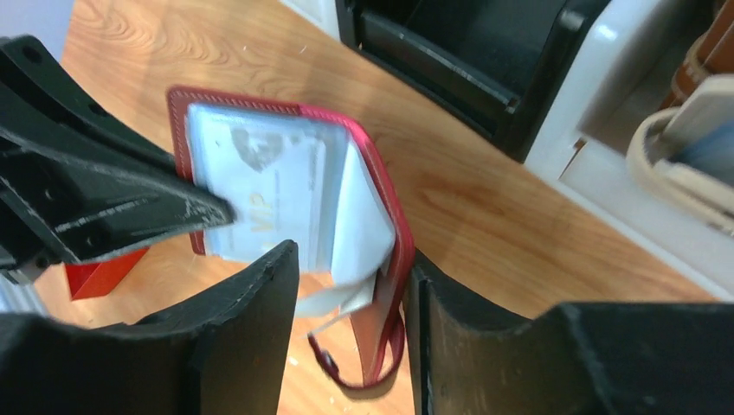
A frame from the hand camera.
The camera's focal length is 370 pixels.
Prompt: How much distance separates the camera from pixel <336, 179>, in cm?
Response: Approximately 16.5 cm

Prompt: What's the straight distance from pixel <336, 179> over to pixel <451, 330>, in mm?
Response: Approximately 108 mm

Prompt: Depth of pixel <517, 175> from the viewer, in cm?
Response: Approximately 18.5 cm

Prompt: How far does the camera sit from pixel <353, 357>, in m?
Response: Approximately 0.229 m

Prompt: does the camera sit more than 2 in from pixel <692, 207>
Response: Yes

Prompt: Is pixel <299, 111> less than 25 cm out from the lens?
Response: Yes

